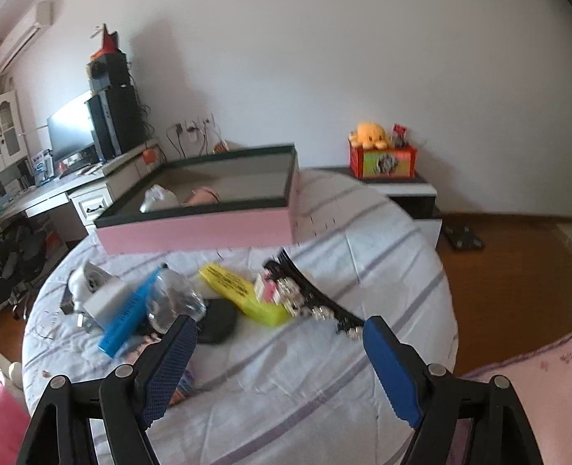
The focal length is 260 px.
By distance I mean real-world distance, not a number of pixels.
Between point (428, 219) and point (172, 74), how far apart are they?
60.50 inches

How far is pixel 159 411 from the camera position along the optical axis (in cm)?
6.0

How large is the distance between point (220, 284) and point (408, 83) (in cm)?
143.2

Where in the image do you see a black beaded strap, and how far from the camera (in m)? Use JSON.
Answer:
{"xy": [308, 296], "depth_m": 0.175}

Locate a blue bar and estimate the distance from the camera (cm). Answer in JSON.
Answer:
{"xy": [130, 313], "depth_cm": 18.4}

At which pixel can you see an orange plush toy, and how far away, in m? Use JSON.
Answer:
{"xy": [370, 134], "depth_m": 1.111}

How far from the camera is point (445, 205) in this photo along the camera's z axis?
147.4cm

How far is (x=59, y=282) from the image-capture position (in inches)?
10.34

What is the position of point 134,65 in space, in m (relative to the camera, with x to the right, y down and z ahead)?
(-0.866, -1.004, 1.064)

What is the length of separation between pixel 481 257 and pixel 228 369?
5.201 ft

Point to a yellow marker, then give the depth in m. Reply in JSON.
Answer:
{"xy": [242, 294], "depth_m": 0.209}

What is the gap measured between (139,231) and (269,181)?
0.782 feet

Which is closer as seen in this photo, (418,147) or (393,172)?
(393,172)

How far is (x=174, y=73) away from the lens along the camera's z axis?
3.673ft

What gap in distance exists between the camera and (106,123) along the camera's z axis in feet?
3.11

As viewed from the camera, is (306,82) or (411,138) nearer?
(306,82)

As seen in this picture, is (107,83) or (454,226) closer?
(107,83)

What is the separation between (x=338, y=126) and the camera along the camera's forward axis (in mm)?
1276

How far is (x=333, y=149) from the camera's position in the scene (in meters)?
1.35

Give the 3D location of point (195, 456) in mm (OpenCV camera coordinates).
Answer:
(-54, 134, 102)

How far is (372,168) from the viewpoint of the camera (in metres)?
1.19

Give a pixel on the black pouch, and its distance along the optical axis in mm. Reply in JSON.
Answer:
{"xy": [219, 321], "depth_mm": 188}

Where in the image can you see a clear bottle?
(174, 298)
